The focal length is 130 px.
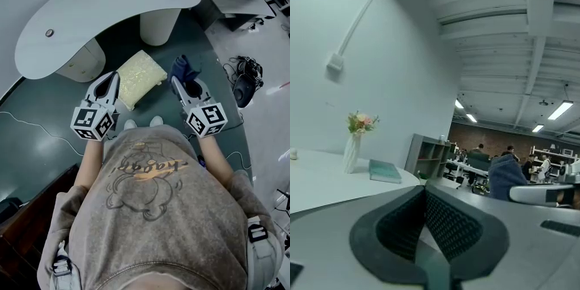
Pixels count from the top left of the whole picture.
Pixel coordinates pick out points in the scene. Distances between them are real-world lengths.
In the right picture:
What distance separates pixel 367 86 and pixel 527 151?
590.2cm

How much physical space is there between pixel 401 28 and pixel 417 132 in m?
1.093

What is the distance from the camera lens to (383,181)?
627 mm

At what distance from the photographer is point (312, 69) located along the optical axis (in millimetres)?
465

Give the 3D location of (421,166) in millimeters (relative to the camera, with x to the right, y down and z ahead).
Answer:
(-179, 286, 1719)

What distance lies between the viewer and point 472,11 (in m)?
1.047

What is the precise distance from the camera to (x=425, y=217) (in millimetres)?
108

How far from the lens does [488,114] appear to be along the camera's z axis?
4607 millimetres

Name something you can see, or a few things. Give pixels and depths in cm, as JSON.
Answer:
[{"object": "flower vase", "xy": [353, 139], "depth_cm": 53.3}, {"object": "book", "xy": [383, 170], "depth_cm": 69.0}]

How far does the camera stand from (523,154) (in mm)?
4905

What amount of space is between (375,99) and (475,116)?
4.440 metres

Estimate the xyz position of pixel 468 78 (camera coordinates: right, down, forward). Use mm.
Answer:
(783, -1514, 2747)

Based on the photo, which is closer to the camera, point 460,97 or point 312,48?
point 312,48

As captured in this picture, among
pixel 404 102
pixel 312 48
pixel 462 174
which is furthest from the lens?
pixel 462 174

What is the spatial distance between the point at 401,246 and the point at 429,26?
1.792 meters

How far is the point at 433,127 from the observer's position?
1794 mm

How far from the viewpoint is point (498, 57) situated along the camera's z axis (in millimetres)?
1811

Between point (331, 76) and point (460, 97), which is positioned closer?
point (331, 76)
